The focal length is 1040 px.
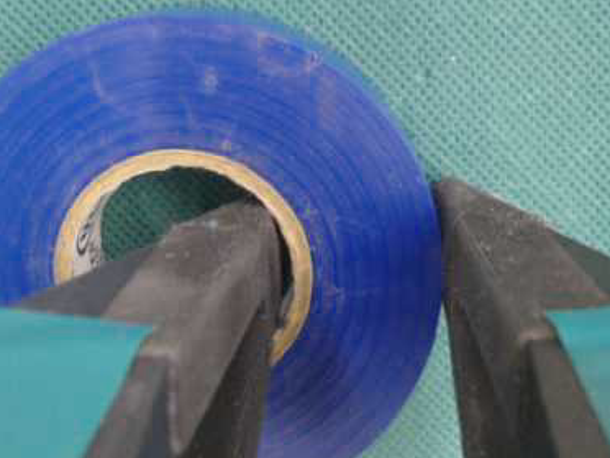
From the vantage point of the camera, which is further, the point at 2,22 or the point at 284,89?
the point at 2,22

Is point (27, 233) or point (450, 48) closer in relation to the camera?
point (27, 233)

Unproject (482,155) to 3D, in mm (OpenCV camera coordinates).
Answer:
(28, -12, 165)

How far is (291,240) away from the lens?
0.13 metres

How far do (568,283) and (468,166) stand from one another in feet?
0.24

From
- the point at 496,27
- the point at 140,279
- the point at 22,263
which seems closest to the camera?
the point at 140,279

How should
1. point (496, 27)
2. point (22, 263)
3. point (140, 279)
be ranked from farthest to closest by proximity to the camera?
point (496, 27) → point (22, 263) → point (140, 279)

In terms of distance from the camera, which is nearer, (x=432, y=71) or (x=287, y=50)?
(x=287, y=50)

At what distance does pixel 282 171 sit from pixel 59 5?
5.5 centimetres

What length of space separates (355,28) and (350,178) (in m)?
0.04

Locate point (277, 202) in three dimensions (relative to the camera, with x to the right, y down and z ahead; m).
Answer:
(-0.003, -0.003, 0.132)

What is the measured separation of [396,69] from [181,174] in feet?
0.12

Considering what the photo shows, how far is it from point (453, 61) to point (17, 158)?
0.07 m

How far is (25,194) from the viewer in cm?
13.5

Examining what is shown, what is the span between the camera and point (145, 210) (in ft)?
0.53

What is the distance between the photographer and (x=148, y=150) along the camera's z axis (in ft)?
0.43

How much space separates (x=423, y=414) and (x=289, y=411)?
0.04 metres

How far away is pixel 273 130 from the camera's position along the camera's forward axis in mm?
130

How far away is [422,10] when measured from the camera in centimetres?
16.0

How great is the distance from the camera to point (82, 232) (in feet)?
0.46

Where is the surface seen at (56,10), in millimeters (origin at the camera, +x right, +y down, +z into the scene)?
(-39, -34, 163)

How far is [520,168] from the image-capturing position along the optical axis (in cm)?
16.6

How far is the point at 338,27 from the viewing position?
162mm
